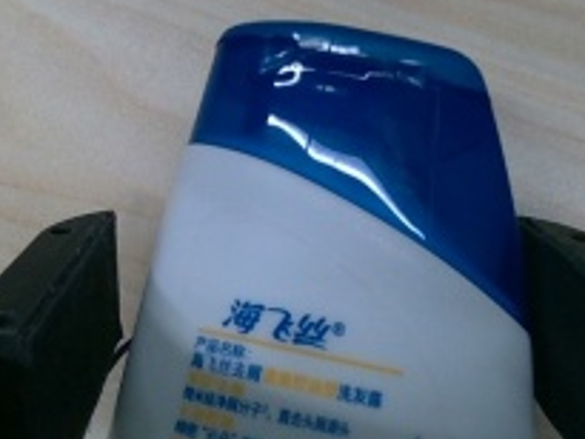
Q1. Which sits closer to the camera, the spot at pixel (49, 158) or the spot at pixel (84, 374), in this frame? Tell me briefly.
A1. Pretty sure it's the spot at pixel (84, 374).

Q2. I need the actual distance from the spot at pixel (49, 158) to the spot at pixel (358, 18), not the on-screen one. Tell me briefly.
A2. roughly 6.7 cm

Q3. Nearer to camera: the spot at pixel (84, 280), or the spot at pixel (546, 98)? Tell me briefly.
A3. The spot at pixel (84, 280) is closest.

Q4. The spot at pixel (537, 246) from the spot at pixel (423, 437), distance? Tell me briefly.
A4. 3.2 cm

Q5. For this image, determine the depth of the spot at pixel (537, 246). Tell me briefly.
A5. It's 8.6 cm away.

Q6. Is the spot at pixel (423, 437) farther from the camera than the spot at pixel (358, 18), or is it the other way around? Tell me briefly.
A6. The more distant is the spot at pixel (358, 18).

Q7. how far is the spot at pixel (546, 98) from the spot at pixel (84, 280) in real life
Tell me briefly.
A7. Roughly 9.0 cm in a straight line.

